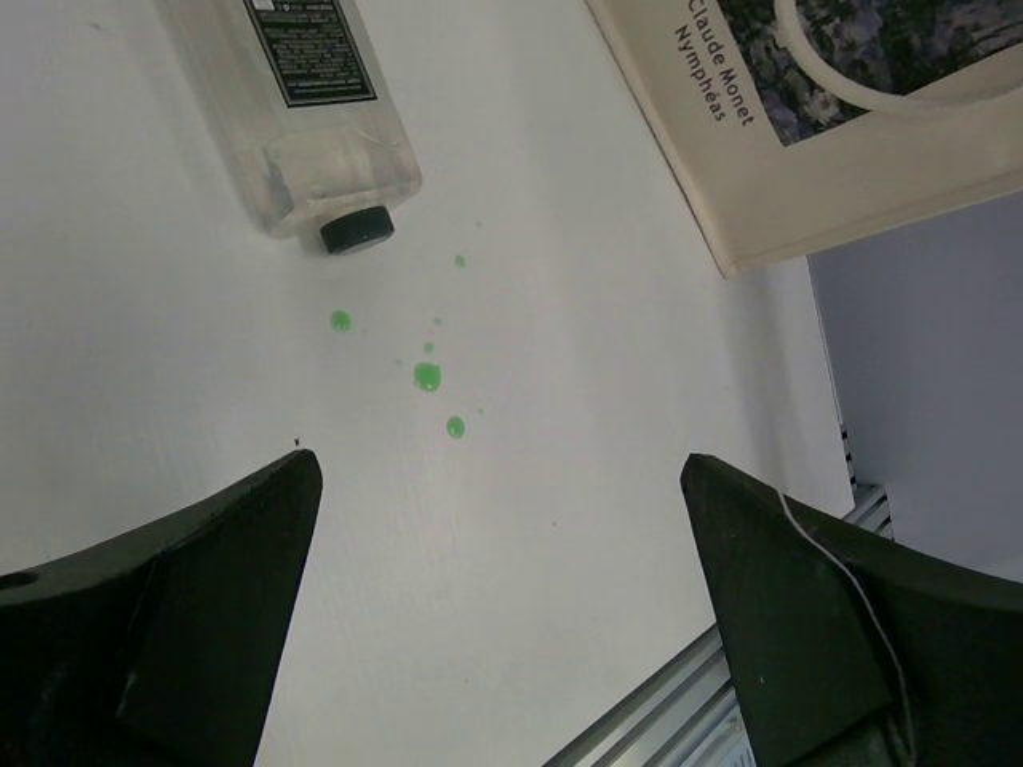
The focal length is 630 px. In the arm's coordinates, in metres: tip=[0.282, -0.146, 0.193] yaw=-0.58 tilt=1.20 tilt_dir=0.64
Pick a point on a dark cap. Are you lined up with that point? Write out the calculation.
Dark cap: at (354, 232)
Going straight down, the gripper lands at: (244, 487)
Offset right in the picture: about 0.029 m
Offset up in the picture: about 0.124 m
Picture right, in the arm's axes = (cos(yaw), sin(yaw)) = (cos(-0.58), sin(-0.58)) = (0.836, -0.548)
Picture up, in the arm's axes = (-sin(yaw), cos(yaw)) = (0.548, 0.836)
Move = offset right * picture right + offset up * picture up = 0.029 * (0.836, -0.548) + 0.124 * (0.548, 0.836) = (0.092, 0.088) m
Target = tip + move = (0.282, -0.146) + (0.092, 0.088) = (0.374, -0.058) m
Distance to move = sqrt(0.092^2 + 0.088^2) = 0.127 m
Lined up (within 0.02 m)? 0.127 >= 0.02, so no
